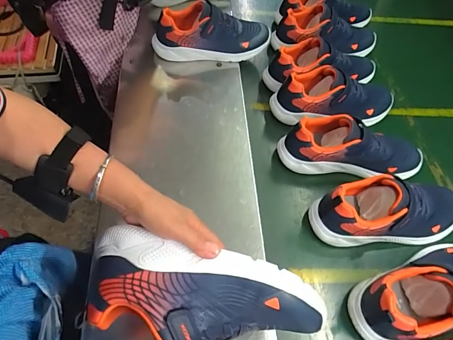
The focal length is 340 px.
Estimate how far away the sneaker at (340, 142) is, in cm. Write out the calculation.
Edges: (277, 143), (421, 151)
Real span parallel to the image plane ≈ 27.1 cm
Apparent span = √((421 - 277)² + (151 - 143)²) = 144 px
Distance from the camera = focal length · real span / apparent span = 340 · 27.1 / 144 = 64.0 cm
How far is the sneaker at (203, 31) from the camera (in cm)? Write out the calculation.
Edges: (152, 34), (270, 34)
Real span parallel to the image plane ≈ 26.8 cm
Apparent span = 270 - 152 = 118 px
Distance from the camera = focal length · real span / apparent span = 340 · 26.8 / 118 = 77.2 cm
